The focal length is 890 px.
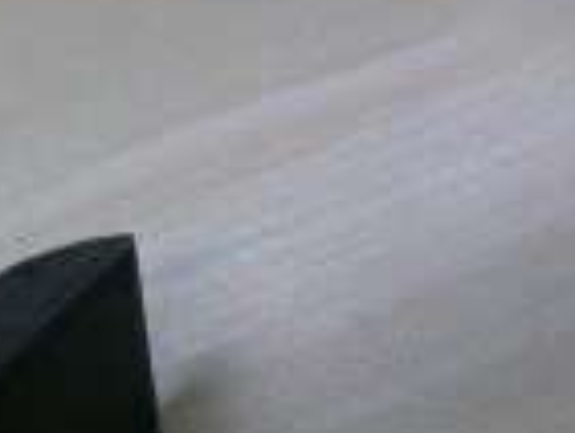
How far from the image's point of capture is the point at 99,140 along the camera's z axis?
134 mm

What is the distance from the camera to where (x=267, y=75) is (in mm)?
136

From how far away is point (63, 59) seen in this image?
0.142 meters

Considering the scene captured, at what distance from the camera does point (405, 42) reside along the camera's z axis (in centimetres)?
13.6

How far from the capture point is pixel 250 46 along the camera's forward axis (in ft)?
0.458

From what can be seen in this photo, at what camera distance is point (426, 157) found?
0.125 meters
